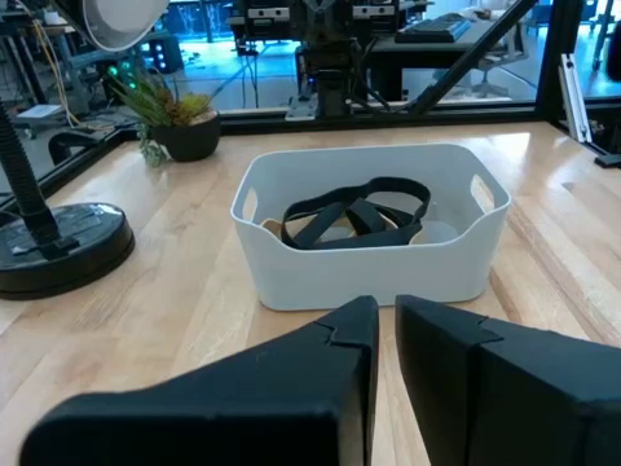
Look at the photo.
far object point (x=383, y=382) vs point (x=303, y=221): point (x=303, y=221)
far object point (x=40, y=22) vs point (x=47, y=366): point (x=40, y=22)
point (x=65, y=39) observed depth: 403.7 centimeters
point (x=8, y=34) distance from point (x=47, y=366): 456.7 centimeters
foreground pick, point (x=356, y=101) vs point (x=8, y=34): point (x=356, y=101)
